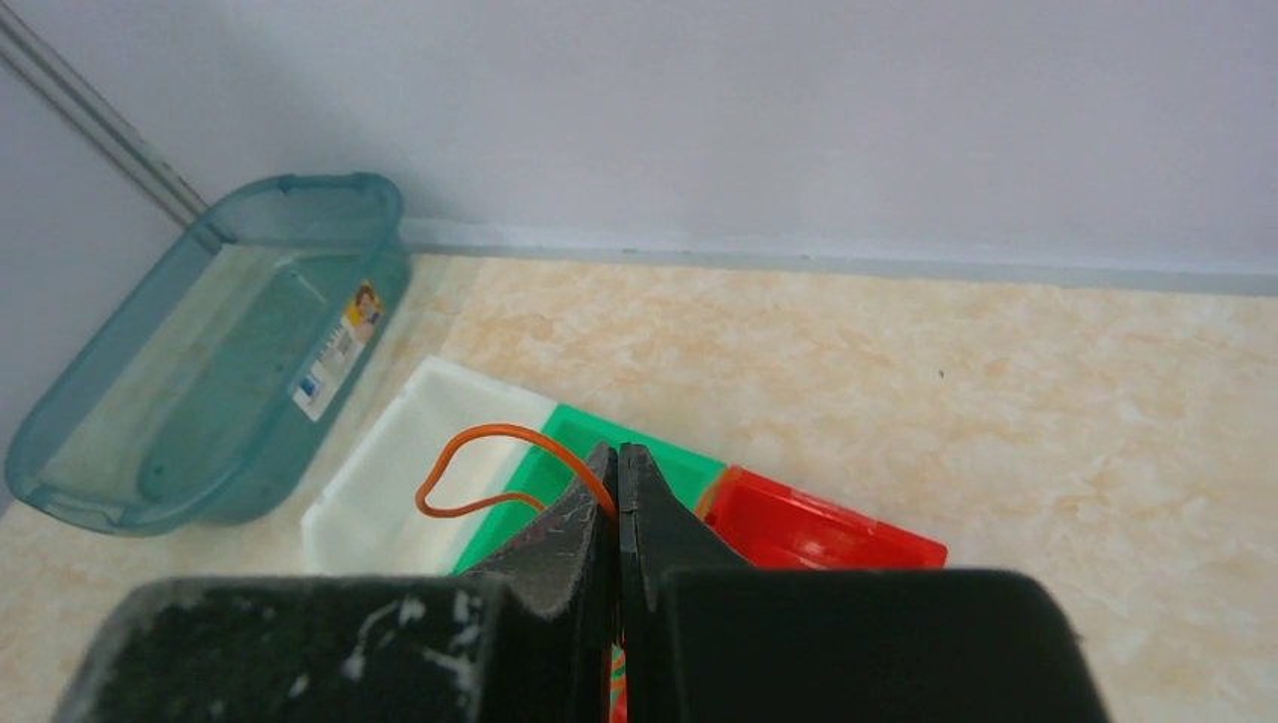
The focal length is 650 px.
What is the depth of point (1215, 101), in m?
0.377
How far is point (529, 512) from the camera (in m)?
0.406
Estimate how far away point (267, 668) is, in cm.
3.1
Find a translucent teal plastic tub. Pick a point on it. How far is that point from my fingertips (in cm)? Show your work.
Where the fingertips would meet: pixel (621, 456), depth ≈ 14.9 cm
Translucent teal plastic tub: pixel (175, 428), depth ≈ 61.0 cm
Forward = object depth − fingertip depth = 61.0 − 14.9 = 46.1 cm
Right of the fingertips ≈ -43.5 cm
Down from the fingertips ≈ 3.9 cm
Total distance = √(forward² + right² + down²) = √(46.1² + (-43.5)² + 3.9²) = 63.5 cm
